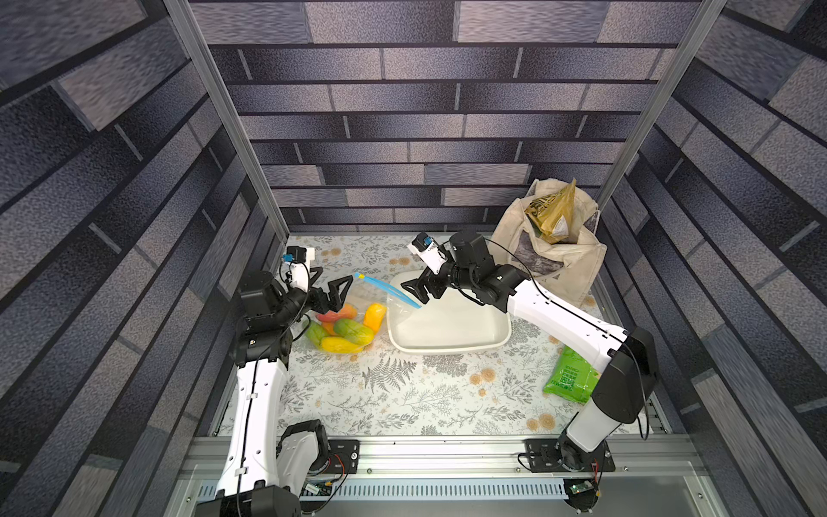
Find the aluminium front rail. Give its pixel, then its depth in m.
(454, 458), 0.774 m
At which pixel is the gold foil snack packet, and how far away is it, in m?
(548, 214), 0.948 m
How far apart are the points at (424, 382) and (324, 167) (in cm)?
75.5
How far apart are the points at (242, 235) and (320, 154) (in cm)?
35.7
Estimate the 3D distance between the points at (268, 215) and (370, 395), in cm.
75.9
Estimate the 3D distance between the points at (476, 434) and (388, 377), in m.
0.273
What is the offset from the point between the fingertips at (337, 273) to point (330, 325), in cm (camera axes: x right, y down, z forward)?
-6.1, 15.6, 16.5
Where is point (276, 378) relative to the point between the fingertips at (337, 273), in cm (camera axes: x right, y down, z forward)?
-3.3, 15.7, -24.3
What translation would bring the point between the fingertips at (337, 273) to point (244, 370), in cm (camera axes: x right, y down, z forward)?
-8.2, 14.4, -24.6
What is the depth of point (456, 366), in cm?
90.1
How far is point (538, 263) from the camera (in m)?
1.010
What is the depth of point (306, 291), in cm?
64.5
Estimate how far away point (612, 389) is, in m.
0.457
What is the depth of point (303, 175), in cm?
107.3
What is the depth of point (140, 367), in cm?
62.5
